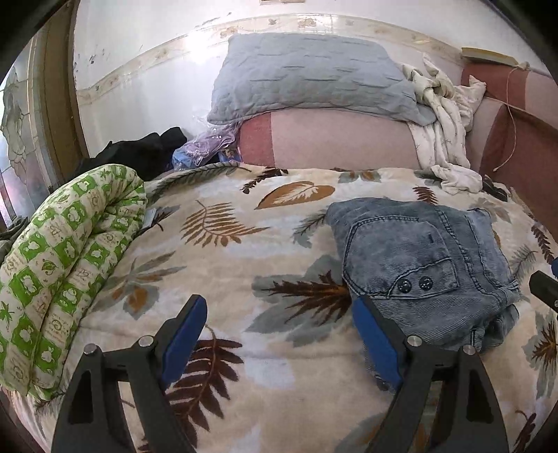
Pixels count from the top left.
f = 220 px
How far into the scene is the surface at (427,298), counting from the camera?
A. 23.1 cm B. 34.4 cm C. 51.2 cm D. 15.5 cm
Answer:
D.
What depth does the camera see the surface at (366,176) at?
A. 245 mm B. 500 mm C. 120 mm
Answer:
B.
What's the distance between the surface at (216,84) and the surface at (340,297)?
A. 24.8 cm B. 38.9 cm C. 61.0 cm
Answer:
C.
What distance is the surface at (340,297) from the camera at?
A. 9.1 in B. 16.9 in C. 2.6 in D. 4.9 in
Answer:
A.
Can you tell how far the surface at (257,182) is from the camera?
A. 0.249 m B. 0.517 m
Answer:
B.
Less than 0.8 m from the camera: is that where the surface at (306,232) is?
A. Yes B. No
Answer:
A.
